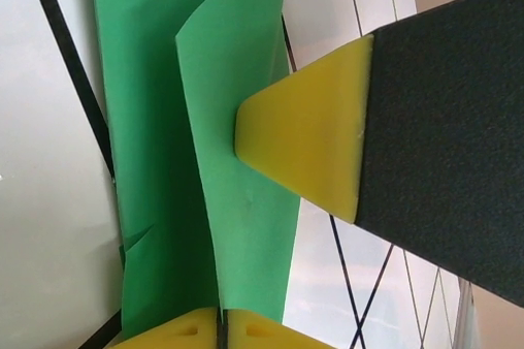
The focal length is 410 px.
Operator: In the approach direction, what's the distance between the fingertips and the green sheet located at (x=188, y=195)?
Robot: That'd be 2.1 centimeters.
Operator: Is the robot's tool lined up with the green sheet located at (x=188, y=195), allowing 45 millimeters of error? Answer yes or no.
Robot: yes
